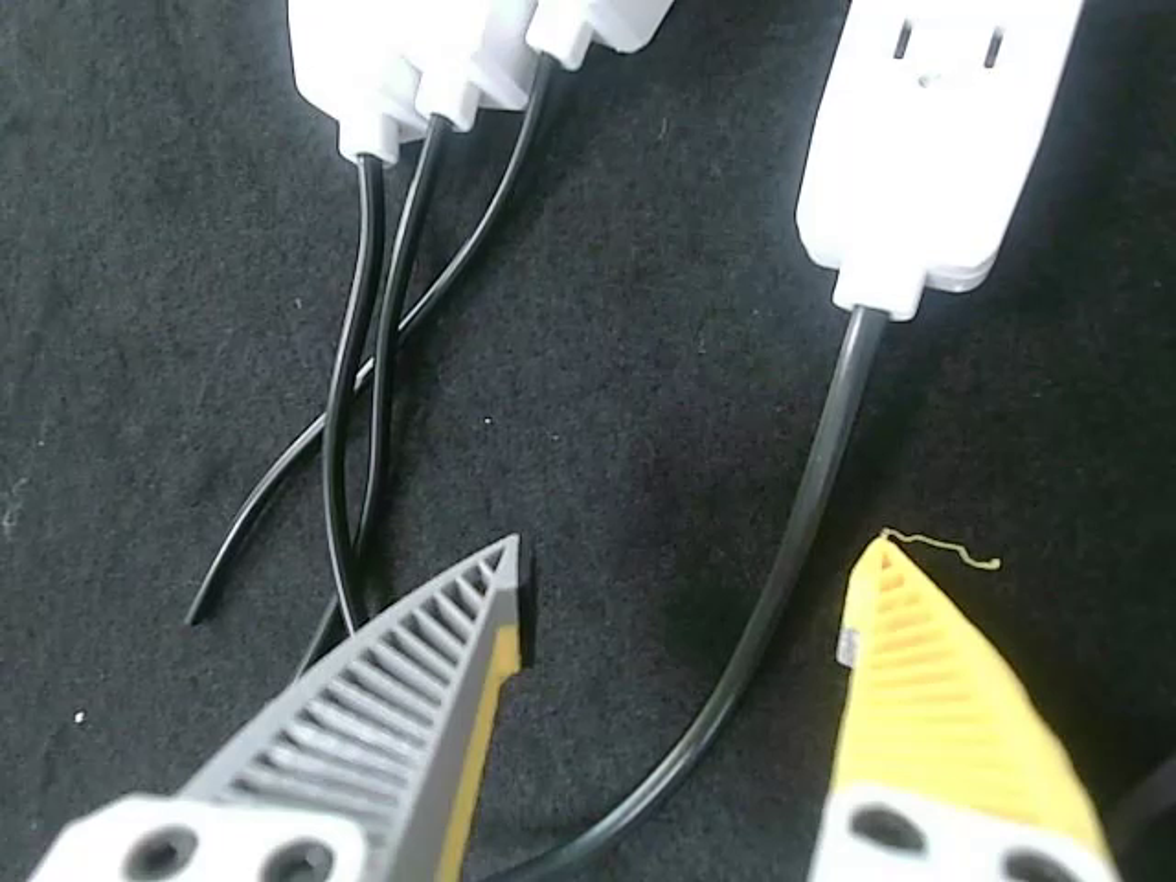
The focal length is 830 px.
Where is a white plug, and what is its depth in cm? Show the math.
Pixel: (941, 90)
Edges: (820, 111), (1028, 174)
Span in the image = sqrt((1028 - 820)**2 + (174 - 111)**2) = 217 px
Actual span ~ 3.0 cm
Depth = focal length * actual span / span in the image = 830 * 3.0 / 217 = 11.5 cm
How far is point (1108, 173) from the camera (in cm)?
12.8
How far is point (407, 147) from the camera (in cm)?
17.3
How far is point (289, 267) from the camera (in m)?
0.182
